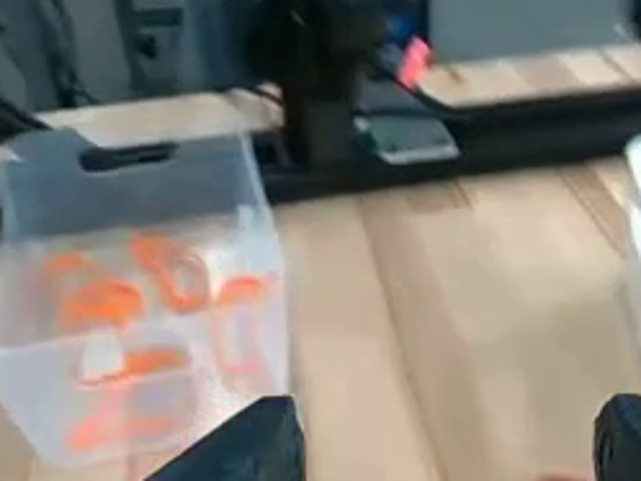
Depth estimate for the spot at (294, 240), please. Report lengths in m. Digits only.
0.531
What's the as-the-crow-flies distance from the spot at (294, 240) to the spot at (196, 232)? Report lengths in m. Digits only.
0.062
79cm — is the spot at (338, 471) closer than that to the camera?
yes
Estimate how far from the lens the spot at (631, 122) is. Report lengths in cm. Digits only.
59.2
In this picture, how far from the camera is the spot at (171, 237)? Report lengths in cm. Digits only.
53.5
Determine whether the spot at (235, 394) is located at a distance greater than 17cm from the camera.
yes
